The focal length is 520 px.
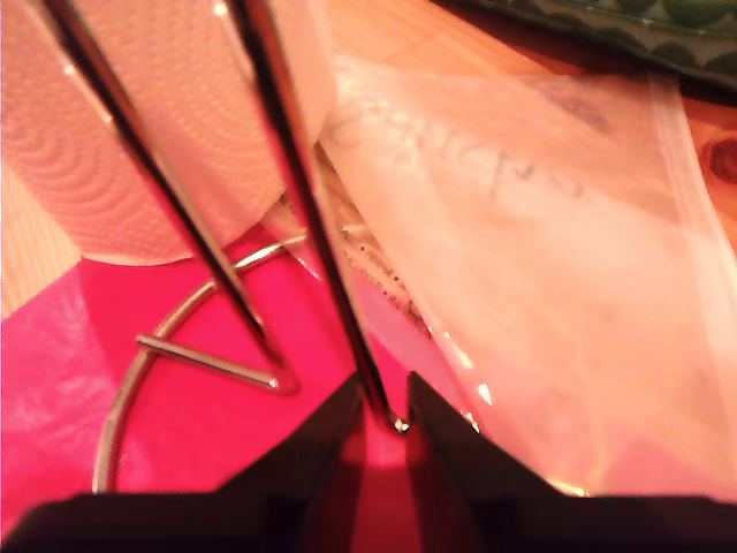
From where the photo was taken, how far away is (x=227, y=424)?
145 millimetres

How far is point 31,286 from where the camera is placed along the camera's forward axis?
7.37 inches

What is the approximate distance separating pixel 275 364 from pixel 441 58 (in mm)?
167

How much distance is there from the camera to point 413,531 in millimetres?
124

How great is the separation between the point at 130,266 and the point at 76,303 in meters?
0.021

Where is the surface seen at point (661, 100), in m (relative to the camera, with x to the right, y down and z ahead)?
(0.112, -0.070, 0.206)

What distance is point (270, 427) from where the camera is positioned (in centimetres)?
14.3

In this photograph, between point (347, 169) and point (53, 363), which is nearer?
point (53, 363)

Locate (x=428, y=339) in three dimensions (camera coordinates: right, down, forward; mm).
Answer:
(16, 18, 154)

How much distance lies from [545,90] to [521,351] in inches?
4.97

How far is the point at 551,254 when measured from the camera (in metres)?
0.168

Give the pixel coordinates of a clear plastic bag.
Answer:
[530, 255]

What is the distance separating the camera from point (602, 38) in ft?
0.697

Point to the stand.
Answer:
(289, 151)

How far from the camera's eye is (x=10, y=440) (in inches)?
5.92

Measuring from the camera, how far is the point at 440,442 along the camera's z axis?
0.094m

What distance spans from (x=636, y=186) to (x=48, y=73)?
176 mm

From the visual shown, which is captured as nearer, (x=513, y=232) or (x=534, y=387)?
(x=534, y=387)
